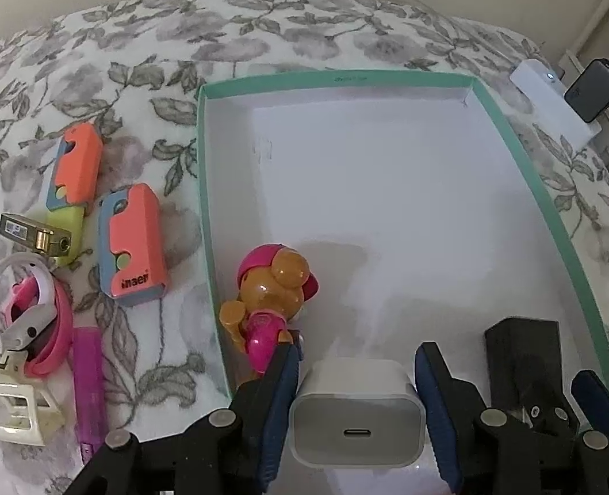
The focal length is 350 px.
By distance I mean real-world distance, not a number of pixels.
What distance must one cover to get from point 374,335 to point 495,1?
503mm

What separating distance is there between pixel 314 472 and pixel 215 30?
0.385 meters

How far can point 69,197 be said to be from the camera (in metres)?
0.200

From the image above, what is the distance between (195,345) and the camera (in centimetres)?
18.6

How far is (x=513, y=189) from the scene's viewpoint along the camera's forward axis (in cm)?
24.3

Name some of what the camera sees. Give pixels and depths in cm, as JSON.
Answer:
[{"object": "teal-rimmed white tray", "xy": [332, 80], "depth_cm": 25.1}, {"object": "pink bar", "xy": [88, 384], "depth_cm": 16.3}, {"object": "white charger block", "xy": [358, 419], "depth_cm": 9.5}]

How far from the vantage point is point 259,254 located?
17.1 centimetres

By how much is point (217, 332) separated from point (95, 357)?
0.079m

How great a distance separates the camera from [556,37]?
1.285 feet

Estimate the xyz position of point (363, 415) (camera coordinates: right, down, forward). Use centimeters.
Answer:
(1.6, 4.9, 9.5)

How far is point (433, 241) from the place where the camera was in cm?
21.9

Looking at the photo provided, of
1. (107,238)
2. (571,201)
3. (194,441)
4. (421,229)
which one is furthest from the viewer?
(571,201)

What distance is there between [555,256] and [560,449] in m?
0.200

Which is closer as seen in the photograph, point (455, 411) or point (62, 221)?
point (455, 411)

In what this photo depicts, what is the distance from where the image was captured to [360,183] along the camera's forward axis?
0.234 metres

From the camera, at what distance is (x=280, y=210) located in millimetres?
221

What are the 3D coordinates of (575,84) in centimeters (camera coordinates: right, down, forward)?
(26.9, -17.4, 25.4)

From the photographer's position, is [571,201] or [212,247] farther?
[571,201]
